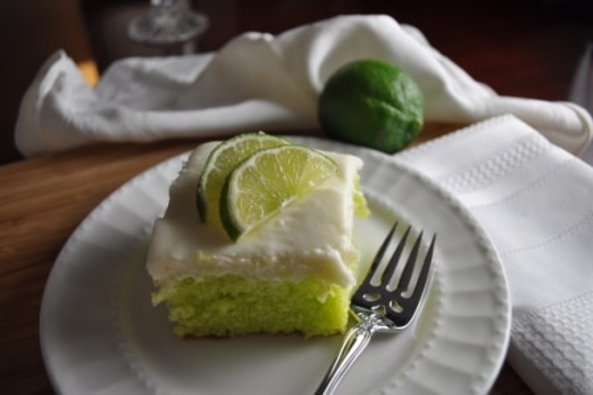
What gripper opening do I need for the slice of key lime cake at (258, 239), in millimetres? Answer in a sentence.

Edge to edge, the slice of key lime cake at (258, 239) spans 94 millimetres.

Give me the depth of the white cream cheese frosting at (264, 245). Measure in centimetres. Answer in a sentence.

Along the camera's viewing axis, the white cream cheese frosting at (264, 245) is 41 centimetres out.

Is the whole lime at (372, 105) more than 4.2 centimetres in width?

yes

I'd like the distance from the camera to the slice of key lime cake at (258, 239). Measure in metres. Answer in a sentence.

The depth of the slice of key lime cake at (258, 239) is 0.42 metres.

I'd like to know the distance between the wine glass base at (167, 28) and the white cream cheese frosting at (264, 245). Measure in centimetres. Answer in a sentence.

The Euclidean distance from the wine glass base at (167, 28) to the white cream cheese frosting at (264, 245) measures 50 centimetres.

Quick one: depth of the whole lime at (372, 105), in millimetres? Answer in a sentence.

The whole lime at (372, 105) has a depth from the camera of 509 millimetres.

